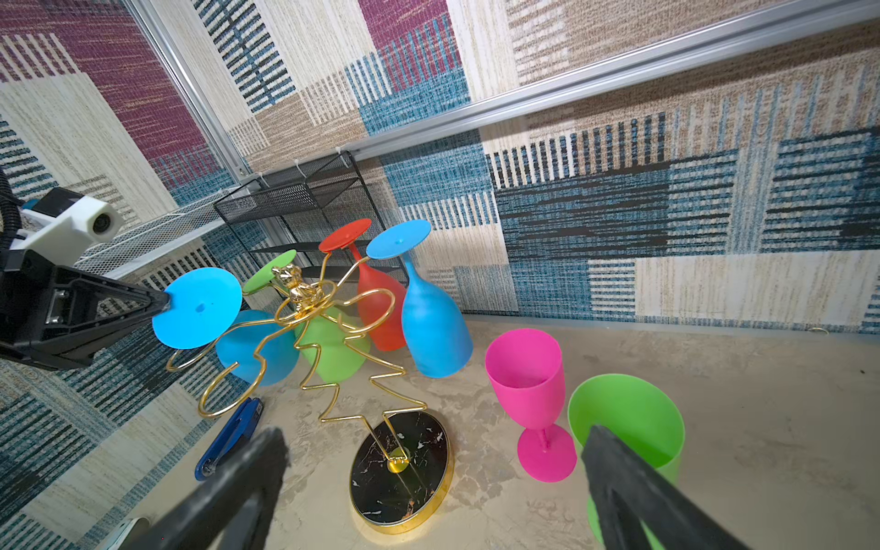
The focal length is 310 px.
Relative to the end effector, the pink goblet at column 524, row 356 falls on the right.
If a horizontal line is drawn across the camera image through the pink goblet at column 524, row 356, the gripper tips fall below it.
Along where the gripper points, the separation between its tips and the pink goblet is 23 cm.
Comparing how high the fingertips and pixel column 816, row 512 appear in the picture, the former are higher.
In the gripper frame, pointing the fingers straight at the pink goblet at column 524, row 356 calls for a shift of 11 cm right and 17 cm down.
